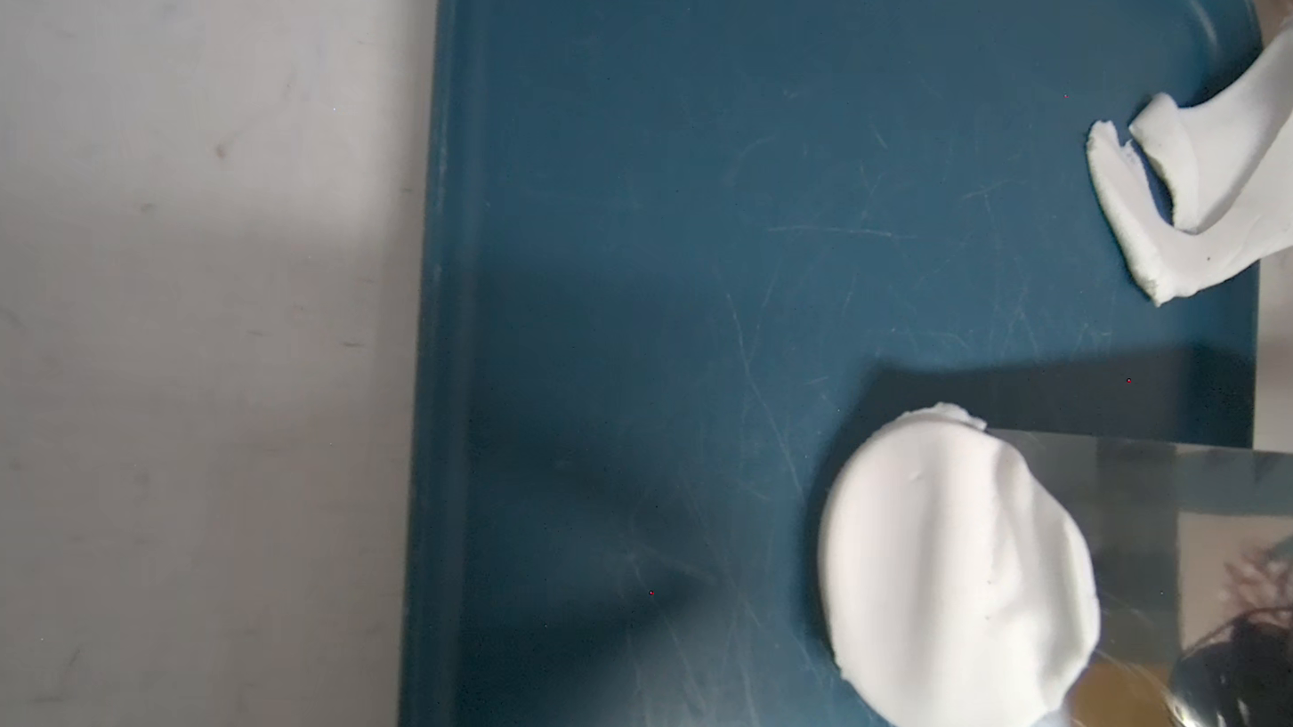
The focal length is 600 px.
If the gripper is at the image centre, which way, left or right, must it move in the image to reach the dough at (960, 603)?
Right.
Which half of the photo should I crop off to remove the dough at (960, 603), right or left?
Right.
